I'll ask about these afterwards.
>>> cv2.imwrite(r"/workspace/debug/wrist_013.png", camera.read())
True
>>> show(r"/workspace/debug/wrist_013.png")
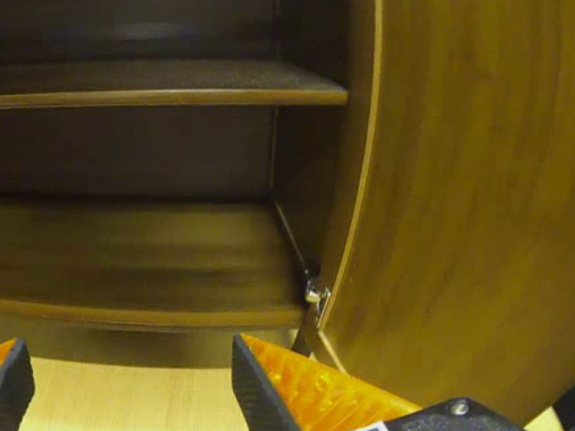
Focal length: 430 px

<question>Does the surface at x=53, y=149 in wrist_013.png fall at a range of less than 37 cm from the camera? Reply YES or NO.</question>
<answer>NO</answer>
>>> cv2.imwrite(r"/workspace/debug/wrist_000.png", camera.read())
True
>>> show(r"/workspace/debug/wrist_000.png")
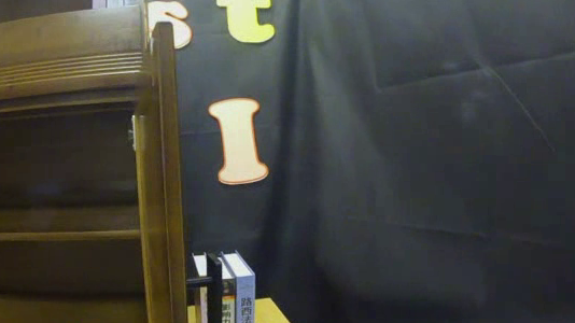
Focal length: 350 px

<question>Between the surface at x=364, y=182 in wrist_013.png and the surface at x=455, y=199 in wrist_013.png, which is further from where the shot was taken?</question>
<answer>surface at x=364, y=182 in wrist_013.png</answer>
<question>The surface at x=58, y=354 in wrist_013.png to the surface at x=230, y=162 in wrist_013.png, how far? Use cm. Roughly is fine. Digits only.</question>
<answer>43</answer>
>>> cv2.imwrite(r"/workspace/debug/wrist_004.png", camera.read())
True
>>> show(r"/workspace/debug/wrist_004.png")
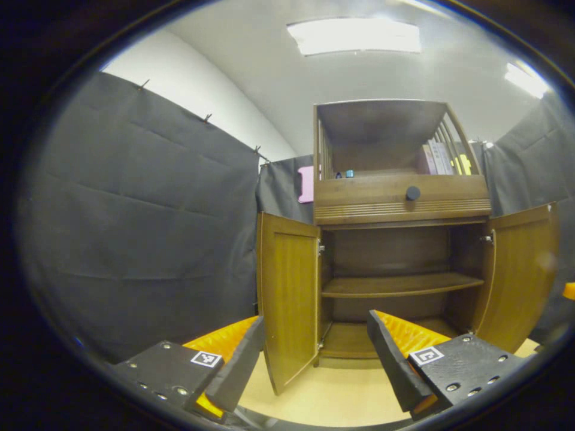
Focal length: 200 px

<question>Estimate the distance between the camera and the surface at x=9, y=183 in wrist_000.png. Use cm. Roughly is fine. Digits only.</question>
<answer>60</answer>
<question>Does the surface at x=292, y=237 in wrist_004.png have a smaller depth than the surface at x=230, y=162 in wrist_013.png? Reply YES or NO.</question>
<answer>YES</answer>
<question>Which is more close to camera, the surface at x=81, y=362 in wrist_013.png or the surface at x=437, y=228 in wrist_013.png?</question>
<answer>surface at x=437, y=228 in wrist_013.png</answer>
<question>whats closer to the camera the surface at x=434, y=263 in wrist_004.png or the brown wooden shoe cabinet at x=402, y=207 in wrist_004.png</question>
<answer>brown wooden shoe cabinet at x=402, y=207 in wrist_004.png</answer>
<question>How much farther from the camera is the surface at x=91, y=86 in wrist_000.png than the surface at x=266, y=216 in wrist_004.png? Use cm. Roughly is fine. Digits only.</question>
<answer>7</answer>
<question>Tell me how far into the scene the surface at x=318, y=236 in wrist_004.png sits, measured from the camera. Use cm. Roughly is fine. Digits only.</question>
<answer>52</answer>
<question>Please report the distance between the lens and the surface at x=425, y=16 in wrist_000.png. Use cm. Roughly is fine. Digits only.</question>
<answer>78</answer>
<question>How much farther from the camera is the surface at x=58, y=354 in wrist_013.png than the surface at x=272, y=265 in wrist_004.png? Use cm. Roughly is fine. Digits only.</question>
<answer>13</answer>
